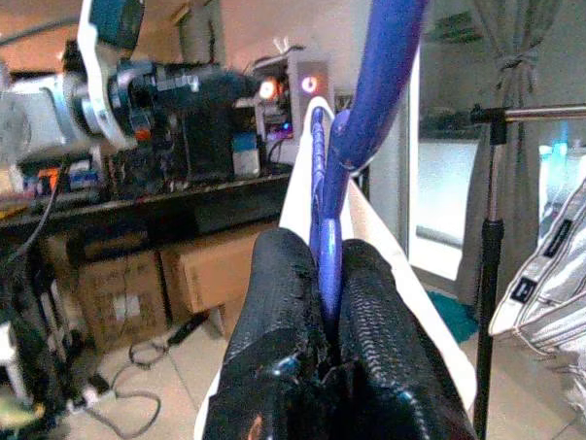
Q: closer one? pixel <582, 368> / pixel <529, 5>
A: pixel <582, 368>
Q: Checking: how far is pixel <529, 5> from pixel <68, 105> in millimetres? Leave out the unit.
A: 1423
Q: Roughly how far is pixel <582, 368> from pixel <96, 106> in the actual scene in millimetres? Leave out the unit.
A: 532
